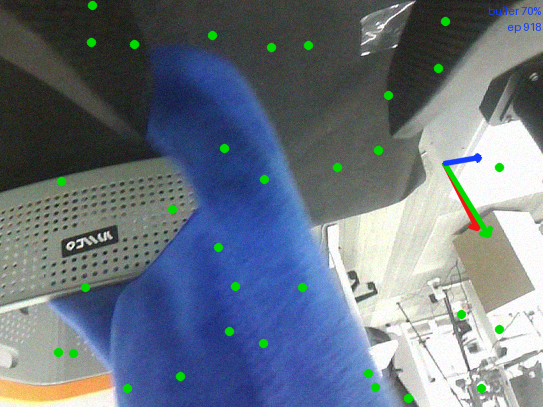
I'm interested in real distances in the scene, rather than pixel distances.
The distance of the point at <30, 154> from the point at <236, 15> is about 0.243 metres.
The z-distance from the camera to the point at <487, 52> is 0.075 metres.
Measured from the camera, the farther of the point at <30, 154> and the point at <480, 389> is the point at <480, 389>.
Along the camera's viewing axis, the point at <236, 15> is 0.356 metres out.
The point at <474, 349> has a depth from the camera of 3.348 metres.
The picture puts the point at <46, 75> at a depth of 0.086 metres.
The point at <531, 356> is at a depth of 2.914 metres.
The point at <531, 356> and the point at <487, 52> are 3.464 metres apart.
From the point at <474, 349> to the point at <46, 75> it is 3.798 metres.
